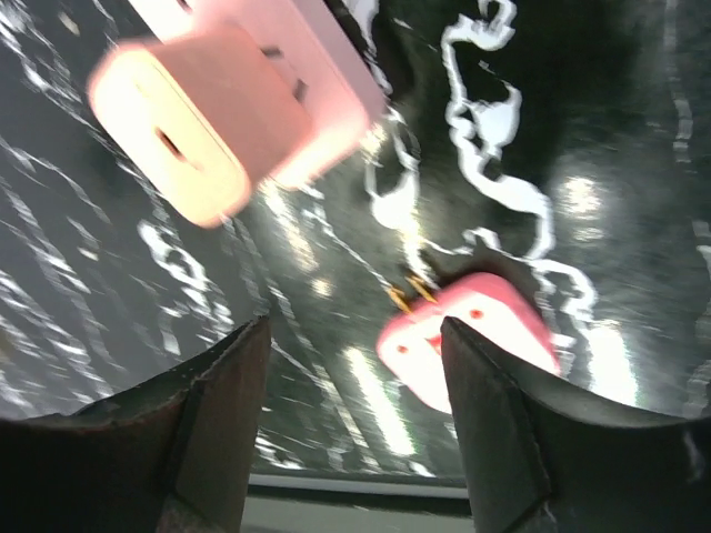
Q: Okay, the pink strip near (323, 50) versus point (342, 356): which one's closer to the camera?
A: the pink strip near (323, 50)
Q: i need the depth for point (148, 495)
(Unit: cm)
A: about 6.6 cm
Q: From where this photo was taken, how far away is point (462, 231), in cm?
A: about 17.2 cm
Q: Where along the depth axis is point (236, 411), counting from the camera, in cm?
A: about 11.1 cm
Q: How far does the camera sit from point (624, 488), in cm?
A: about 5.3 cm
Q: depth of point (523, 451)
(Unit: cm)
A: about 7.7 cm
